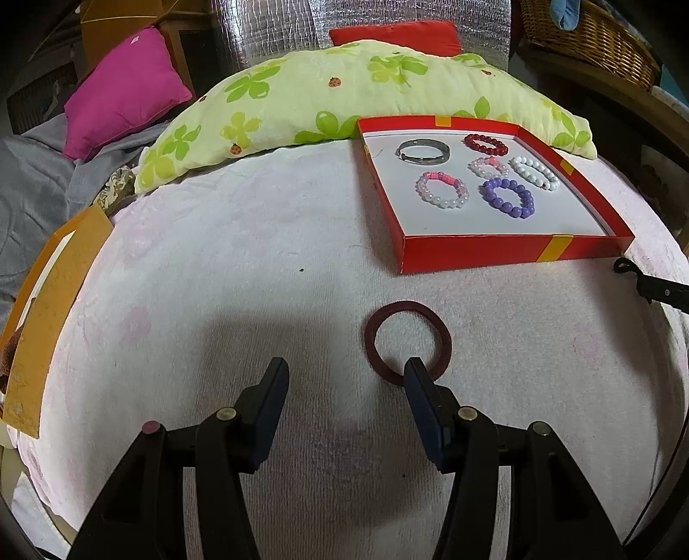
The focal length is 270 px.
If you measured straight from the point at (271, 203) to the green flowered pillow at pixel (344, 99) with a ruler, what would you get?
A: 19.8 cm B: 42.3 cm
A: 19.8 cm
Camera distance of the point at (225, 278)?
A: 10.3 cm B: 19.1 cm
B: 19.1 cm
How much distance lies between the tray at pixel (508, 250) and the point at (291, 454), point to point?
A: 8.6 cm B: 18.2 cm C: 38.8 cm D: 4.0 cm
B: 18.2 cm
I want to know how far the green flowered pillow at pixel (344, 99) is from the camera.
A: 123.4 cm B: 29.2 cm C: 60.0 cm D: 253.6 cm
B: 29.2 cm
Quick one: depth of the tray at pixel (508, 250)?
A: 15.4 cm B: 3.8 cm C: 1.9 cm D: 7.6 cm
A: 15.4 cm
